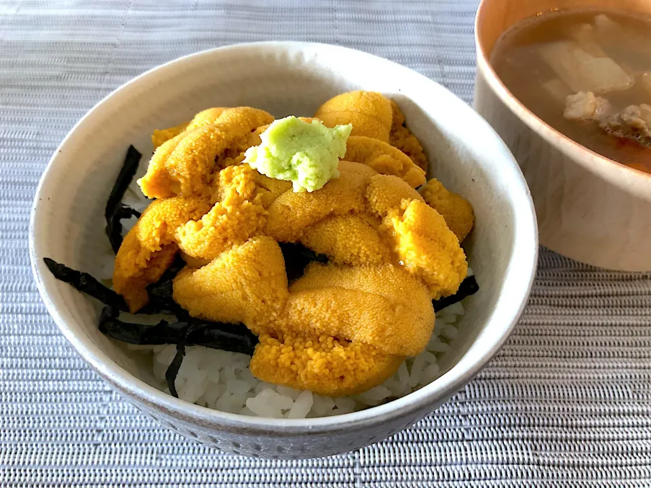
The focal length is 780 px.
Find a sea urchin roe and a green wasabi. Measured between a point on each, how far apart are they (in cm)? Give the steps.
Sea urchin roe: at (322, 364), depth ≈ 18.8 cm
Green wasabi: at (300, 152), depth ≈ 19.5 cm
Offset across the image ≈ 5.2 cm
Depth offset = 19.5 - 18.8 = 0.7 cm
Distance = sqrt(offset across the image^2 + depth offset^2) = sqrt(5.2^2 + 0.7^2) = 5.2 cm
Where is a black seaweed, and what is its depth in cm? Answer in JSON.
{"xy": [179, 337], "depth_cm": 20.5}
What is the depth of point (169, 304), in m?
0.212
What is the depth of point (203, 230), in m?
0.196
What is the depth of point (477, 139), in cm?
22.1
